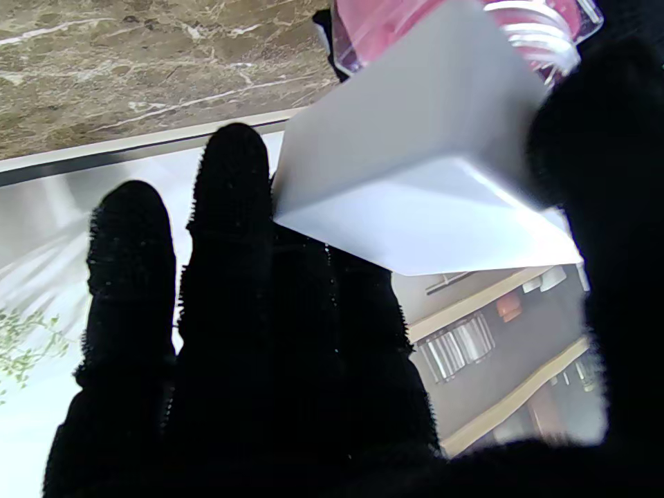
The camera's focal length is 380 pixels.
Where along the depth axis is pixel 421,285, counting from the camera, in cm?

Estimated at 74.8 centimetres.

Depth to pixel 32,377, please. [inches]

18.7 inches.

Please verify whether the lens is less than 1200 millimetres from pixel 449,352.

yes

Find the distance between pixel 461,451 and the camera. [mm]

I'd say 711 millimetres.

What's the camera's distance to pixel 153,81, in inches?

Looks like 15.2 inches.

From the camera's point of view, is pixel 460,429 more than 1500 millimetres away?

no

